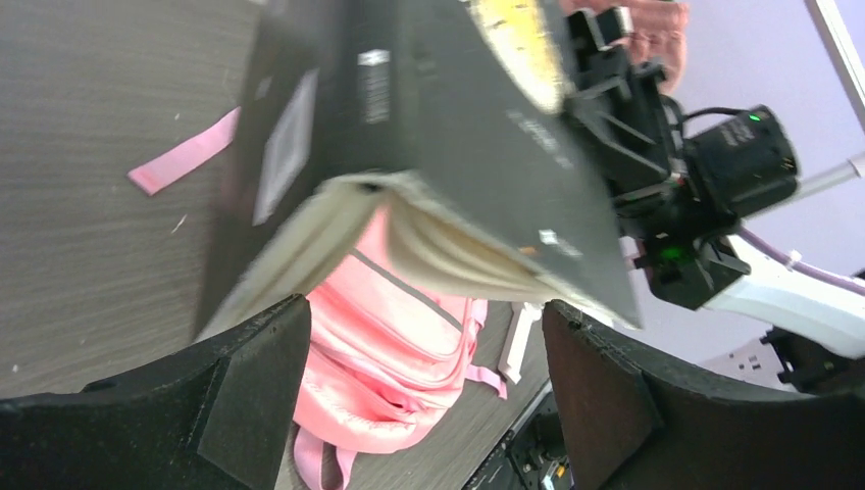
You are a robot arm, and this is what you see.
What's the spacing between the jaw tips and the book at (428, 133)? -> 6.5 cm
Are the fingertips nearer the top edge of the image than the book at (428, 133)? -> no
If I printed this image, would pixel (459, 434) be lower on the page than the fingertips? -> yes
